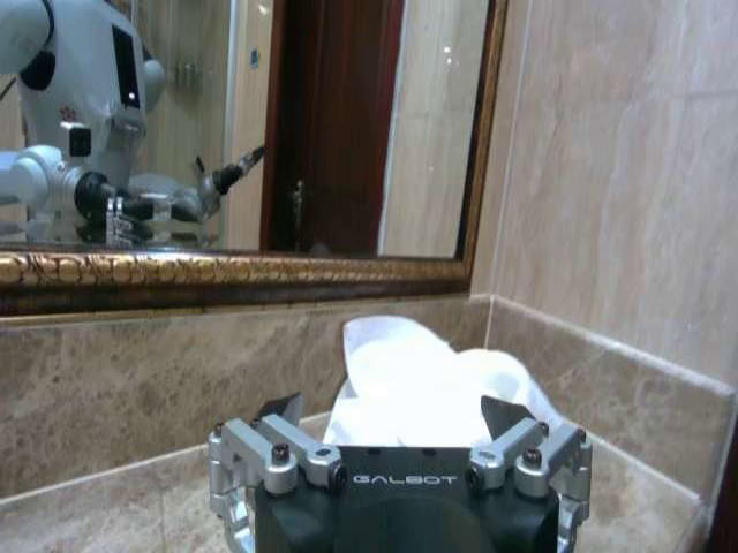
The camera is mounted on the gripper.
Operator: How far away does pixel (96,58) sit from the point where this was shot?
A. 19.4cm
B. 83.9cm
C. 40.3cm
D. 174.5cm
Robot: B
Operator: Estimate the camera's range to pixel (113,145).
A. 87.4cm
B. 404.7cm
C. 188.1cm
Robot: A
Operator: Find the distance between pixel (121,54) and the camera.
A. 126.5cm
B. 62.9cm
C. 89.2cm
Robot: C
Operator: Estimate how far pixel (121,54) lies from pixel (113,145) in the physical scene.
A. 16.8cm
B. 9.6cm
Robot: A
